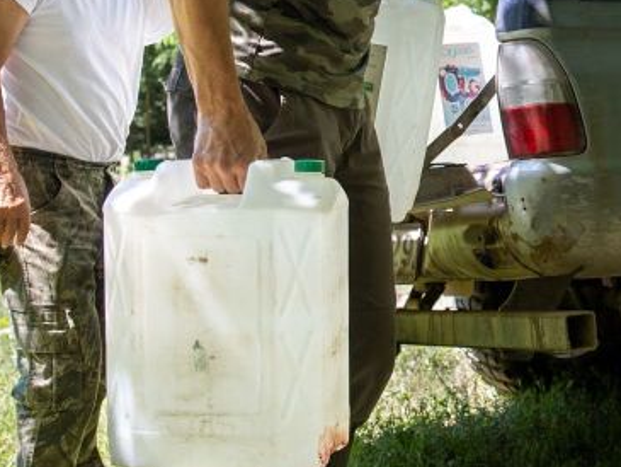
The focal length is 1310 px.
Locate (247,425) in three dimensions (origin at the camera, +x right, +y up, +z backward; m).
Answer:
(-0.10, -0.32, -2.33)

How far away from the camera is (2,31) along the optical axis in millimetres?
3498

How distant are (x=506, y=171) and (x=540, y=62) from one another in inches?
11.6

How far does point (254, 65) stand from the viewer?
253 cm

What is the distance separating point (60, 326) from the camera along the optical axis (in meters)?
3.60

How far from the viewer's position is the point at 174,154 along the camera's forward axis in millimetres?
2721

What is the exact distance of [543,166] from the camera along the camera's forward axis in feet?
10.4

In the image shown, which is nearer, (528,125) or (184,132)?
(184,132)

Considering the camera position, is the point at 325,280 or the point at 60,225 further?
the point at 60,225

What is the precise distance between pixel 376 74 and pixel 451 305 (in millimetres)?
1296

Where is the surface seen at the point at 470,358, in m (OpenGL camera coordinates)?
(0.67, -0.52, -5.55)

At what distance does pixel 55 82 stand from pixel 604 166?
1.48 metres

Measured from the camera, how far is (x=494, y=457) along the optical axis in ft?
13.3

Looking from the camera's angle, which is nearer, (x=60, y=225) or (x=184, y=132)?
(x=184, y=132)

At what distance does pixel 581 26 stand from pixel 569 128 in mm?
257

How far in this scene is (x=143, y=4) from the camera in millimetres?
3858

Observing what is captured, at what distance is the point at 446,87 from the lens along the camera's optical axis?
13.7 feet

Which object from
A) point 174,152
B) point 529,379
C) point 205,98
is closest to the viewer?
point 205,98

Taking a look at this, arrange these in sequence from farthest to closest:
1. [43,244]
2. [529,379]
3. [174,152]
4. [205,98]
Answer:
[529,379] > [43,244] > [174,152] > [205,98]

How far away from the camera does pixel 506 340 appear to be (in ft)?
11.1

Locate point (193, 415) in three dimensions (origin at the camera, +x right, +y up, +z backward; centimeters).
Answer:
(-19, -31, -235)

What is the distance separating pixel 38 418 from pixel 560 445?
1.58 metres

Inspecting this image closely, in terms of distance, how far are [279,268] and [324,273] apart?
0.09 meters
